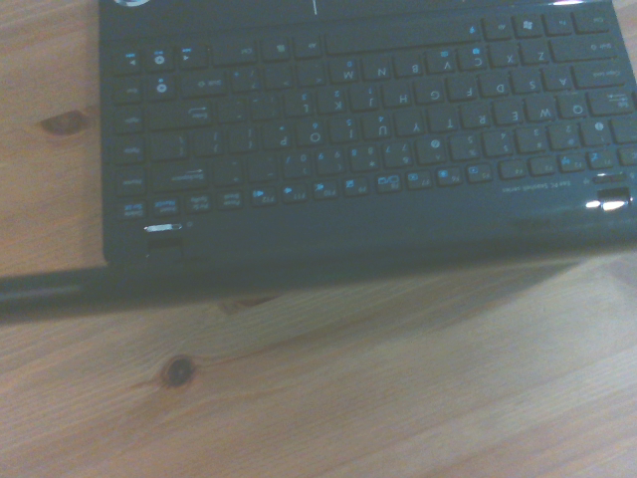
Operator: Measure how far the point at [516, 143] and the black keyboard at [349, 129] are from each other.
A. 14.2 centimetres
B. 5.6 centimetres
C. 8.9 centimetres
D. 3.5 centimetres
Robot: C
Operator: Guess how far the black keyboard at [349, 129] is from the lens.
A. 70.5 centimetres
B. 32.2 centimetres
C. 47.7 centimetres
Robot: B
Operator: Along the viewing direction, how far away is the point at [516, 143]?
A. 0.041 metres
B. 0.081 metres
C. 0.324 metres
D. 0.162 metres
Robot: C
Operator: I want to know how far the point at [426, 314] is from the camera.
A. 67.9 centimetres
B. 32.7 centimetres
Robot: B
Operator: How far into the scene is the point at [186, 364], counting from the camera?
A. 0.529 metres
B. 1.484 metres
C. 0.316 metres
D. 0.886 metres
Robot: C
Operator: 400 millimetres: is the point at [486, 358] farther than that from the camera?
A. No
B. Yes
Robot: A
